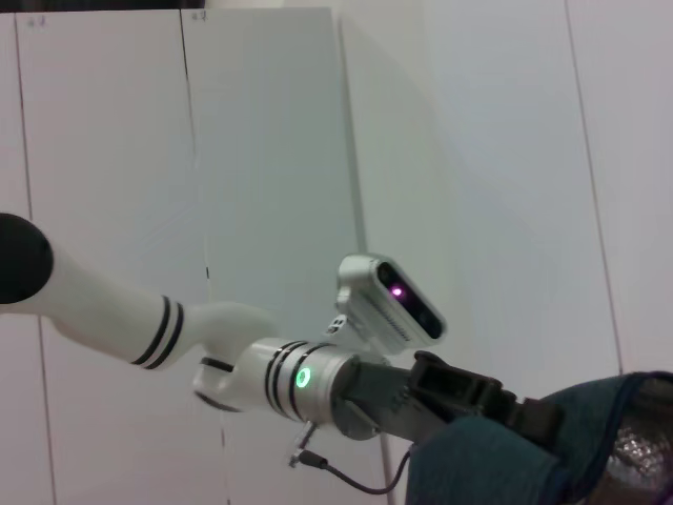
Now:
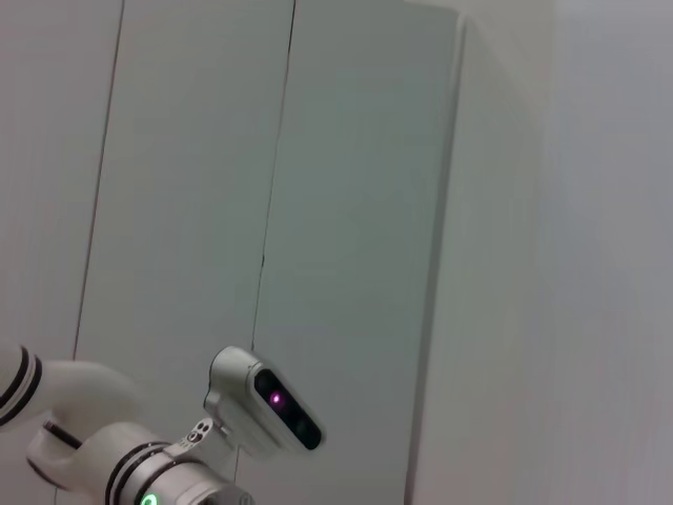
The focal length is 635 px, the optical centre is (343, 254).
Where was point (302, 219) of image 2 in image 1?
[237, 212]
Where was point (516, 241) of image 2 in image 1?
[431, 182]
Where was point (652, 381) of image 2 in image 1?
[558, 250]
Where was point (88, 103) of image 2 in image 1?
[9, 147]
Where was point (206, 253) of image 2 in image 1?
[155, 262]
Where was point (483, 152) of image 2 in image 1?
[385, 117]
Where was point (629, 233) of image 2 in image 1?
[517, 147]
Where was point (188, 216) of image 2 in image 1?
[130, 232]
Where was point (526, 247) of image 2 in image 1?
[440, 184]
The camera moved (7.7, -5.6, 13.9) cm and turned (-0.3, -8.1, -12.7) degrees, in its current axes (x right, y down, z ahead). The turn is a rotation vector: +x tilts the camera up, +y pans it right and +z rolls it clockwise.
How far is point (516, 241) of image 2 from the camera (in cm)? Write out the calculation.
In image 1: (431, 182)
Lens distortion: small
Corrected for the turn = (431, 182) rotated by (0.3, 8.1, 12.7) degrees = (539, 208)
Disparity in y = 208 − 241 = -33 px
Pixels from centre = 208 − 254 = -46 px
Depth = (focal length × move down − pixels from centre × move ahead) / disparity = (635 × (-5.6) − (-46) × 13.9) / (-33) = (-3556 − (-639.4)) / (-33) = -2916.6 / (-33) = 88.4 cm
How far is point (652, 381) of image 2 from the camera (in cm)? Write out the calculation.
In image 1: (558, 250)
Lens distortion: small
Corrected for the turn = (558, 250) rotated by (0.3, 8.1, 12.7) degrees = (659, 307)
Disparity in y = 307 − 381 = -74 px
Pixels from centre = 307 − 254 = 53 px
Depth = (focal length × move down − pixels from centre × move ahead) / disparity = (635 × (-5.6) − 53 × 13.9) / (-74) = (-3556 − 736.7) / (-74) = -4292.7 / (-74) = 58.0 cm
